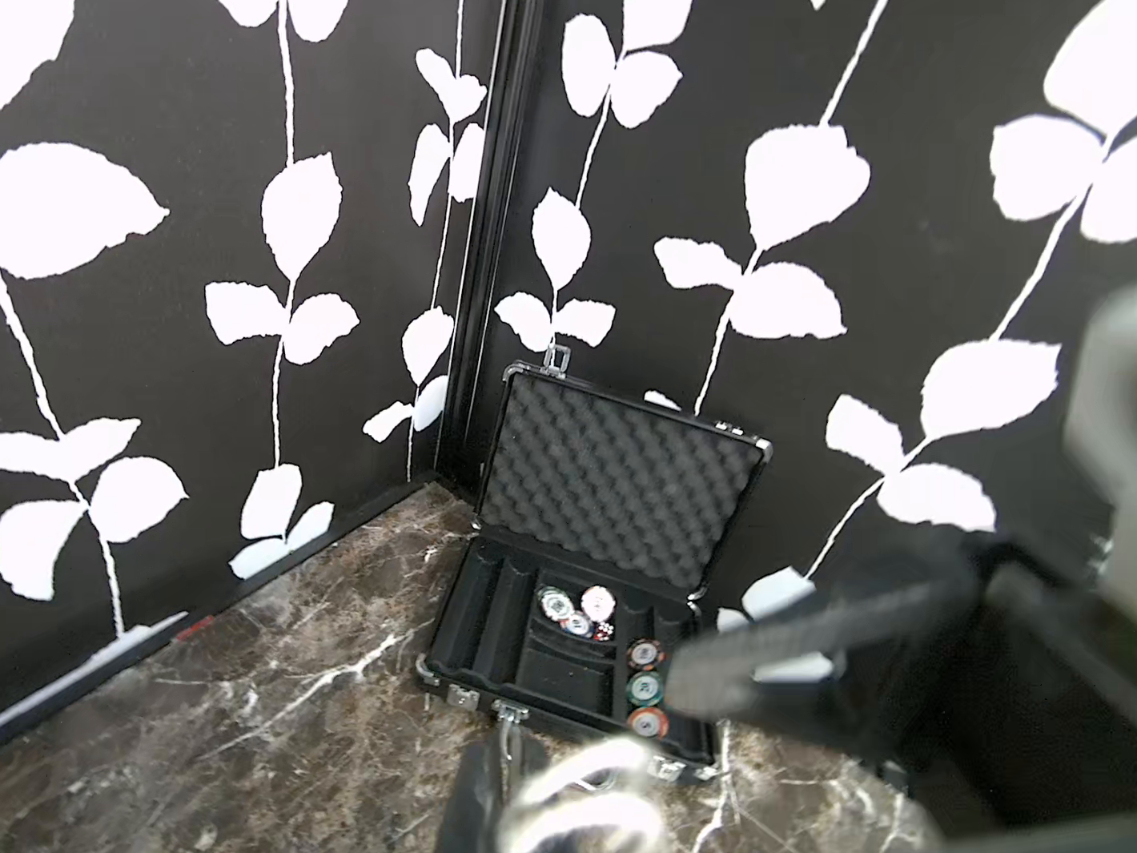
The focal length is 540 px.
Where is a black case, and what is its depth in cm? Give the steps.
Pixel: (617, 485)
Edges: (478, 529), (697, 598)
Apparent span = sqrt((697 - 478)**2 + (598 - 529)**2) = 230 px
Real span ~ 28.9 cm
Distance from the camera = focal length * real span / apparent span = 540 * 28.9 / 230 = 67.9 cm
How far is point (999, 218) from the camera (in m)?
0.437
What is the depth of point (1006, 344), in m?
0.460
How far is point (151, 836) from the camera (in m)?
0.402
